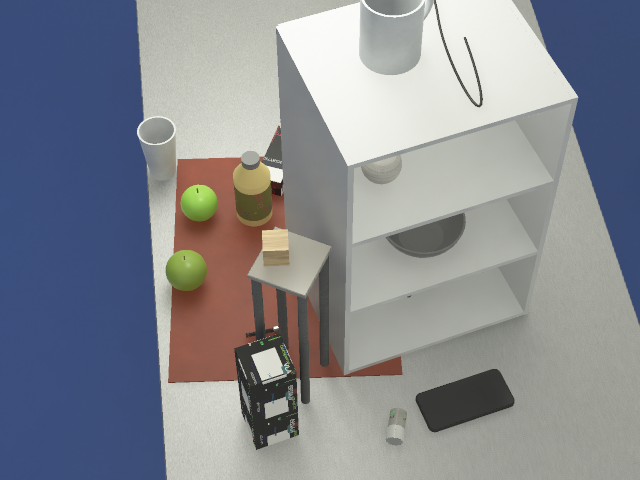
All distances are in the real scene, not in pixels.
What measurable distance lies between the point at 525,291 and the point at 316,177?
44.4 cm

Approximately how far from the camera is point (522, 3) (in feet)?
8.00

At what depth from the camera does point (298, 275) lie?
168.5 cm

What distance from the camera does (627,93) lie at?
3.18 m

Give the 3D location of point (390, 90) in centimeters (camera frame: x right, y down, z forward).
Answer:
(9.1, -19.3, 160.9)

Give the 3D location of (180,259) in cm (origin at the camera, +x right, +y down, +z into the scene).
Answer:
(-22.3, 3.1, 199.8)

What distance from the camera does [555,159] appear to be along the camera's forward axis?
1.71 meters

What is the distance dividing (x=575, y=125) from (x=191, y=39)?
115.4 centimetres

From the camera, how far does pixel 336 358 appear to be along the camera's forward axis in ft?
6.42

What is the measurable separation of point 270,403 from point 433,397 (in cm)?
28.0

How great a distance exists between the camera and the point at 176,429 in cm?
188.8

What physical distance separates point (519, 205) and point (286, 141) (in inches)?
14.36

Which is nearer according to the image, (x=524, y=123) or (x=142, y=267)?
(x=524, y=123)

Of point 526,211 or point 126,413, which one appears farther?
point 126,413

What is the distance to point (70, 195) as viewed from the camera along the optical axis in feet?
9.83

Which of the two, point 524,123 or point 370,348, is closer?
point 524,123

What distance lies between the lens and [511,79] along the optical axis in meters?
1.62
